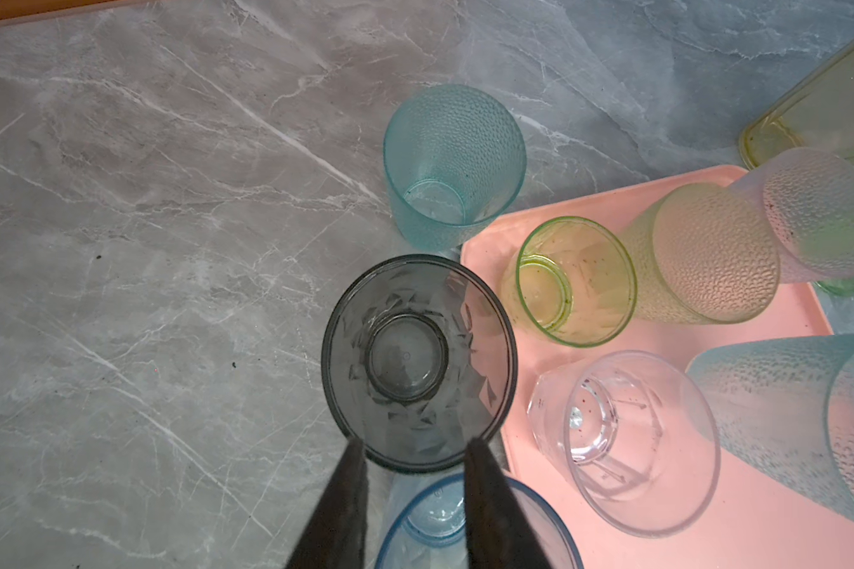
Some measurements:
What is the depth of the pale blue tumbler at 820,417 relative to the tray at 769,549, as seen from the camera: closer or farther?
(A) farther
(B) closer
B
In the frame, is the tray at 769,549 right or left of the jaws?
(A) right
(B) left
A
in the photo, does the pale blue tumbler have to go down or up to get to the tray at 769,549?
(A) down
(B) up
A
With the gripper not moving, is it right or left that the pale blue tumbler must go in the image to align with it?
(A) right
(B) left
B
